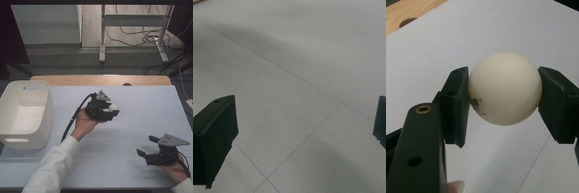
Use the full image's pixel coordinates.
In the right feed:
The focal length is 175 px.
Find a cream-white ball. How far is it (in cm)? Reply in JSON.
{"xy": [505, 87], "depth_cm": 9.6}
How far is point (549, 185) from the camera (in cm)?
19.1
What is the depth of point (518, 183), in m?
0.19
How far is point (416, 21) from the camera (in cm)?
32.1
